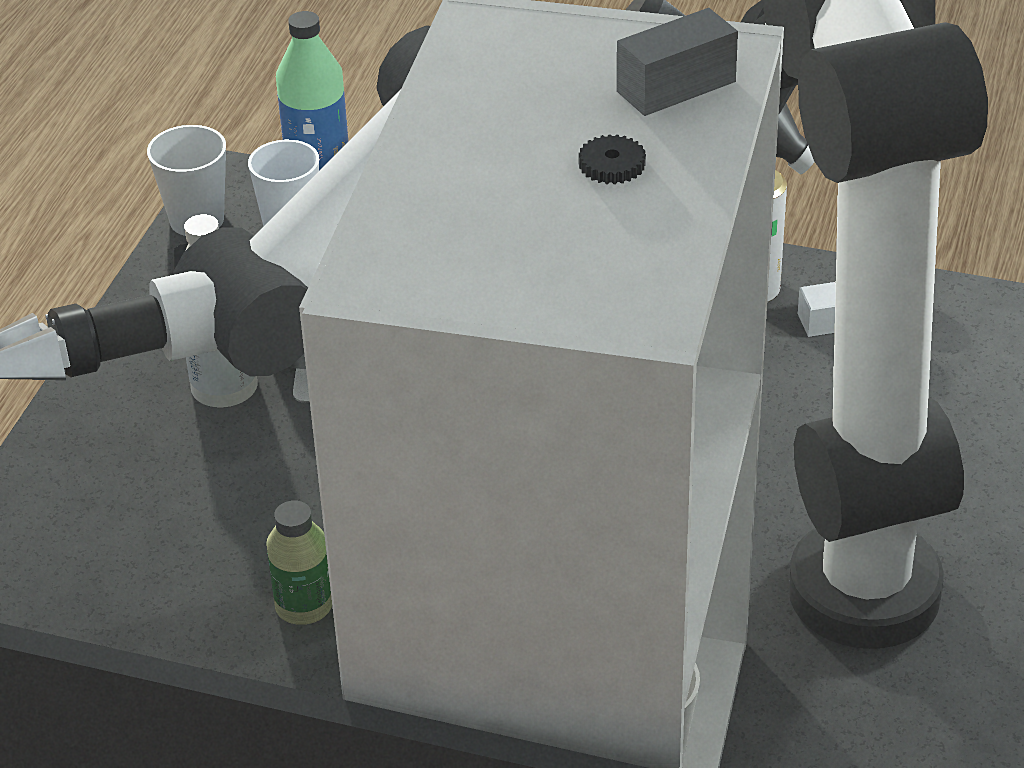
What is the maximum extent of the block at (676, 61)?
0.3 feet
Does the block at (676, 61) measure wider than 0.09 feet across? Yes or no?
Yes
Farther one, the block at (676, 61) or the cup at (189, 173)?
The cup
